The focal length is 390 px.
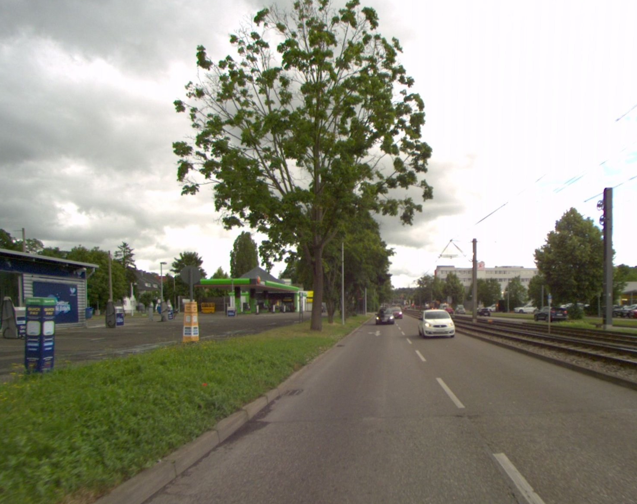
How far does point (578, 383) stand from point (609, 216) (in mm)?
15901

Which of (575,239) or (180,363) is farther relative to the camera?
(575,239)

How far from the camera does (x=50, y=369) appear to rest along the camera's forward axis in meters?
7.82

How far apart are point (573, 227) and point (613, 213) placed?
21735mm

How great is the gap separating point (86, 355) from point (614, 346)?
19097 mm

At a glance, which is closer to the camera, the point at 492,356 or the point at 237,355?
the point at 237,355

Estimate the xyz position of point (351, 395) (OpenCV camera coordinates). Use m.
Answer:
(0.69, 2.88, 7.55)

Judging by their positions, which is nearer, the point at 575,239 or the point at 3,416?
the point at 3,416

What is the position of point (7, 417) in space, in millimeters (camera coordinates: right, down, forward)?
(-3541, 1959, 4993)

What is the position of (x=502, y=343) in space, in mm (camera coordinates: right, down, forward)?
(7795, 3753, 15151)

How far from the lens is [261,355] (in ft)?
36.4

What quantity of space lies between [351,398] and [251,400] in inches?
75.2

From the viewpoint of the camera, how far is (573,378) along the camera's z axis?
7883mm

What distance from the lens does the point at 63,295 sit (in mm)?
26235

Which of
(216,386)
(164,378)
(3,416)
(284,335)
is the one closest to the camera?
(3,416)

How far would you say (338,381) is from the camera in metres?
9.31

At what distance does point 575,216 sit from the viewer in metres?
38.2

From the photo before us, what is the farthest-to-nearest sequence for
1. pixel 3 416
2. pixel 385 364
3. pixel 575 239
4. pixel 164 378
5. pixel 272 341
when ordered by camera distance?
pixel 575 239 → pixel 272 341 → pixel 385 364 → pixel 164 378 → pixel 3 416

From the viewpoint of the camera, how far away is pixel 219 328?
2740 centimetres

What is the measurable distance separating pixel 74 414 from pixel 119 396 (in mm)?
978

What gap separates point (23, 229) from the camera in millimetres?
35196

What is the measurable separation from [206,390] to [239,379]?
0.90 meters

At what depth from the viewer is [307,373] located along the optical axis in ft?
33.9
